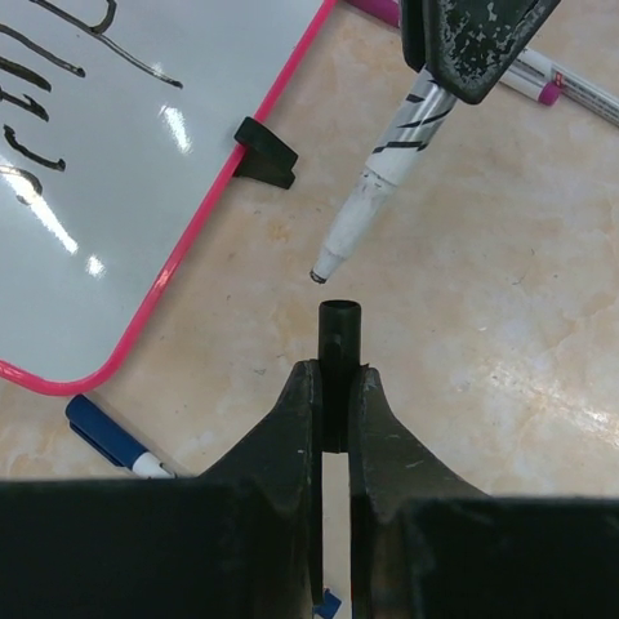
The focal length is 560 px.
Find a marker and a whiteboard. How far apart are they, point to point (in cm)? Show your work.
Marker: at (424, 110), depth ≈ 11.5 cm
Whiteboard: at (10, 128), depth ≈ 21.2 cm
Difference across the image ≈ 14.6 cm
Depth difference = 21.2 − 11.5 = 9.7 cm
Distance = √(difference across the image² + depth difference²) = √(14.6² + 9.7²) = 17.5 cm
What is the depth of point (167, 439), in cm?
24.2
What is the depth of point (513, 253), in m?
0.263
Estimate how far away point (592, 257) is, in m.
0.259
